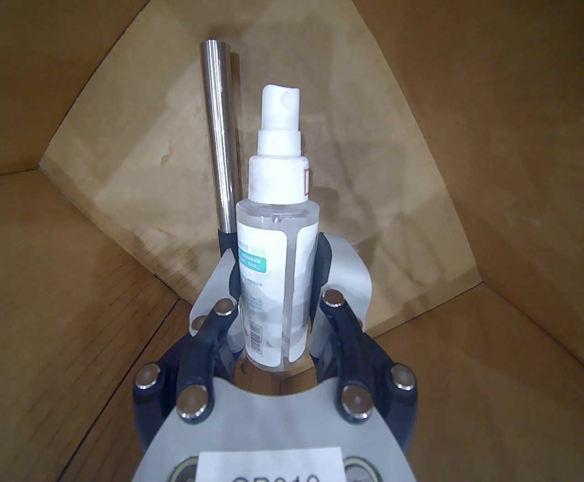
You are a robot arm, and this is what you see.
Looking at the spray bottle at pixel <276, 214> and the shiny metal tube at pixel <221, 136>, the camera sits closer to the spray bottle.
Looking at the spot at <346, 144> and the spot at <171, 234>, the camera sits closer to the spot at <346, 144>.
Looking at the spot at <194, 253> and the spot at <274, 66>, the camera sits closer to the spot at <274, 66>.
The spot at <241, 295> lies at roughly 11 centimetres from the camera.
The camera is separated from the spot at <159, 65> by 13 centimetres.
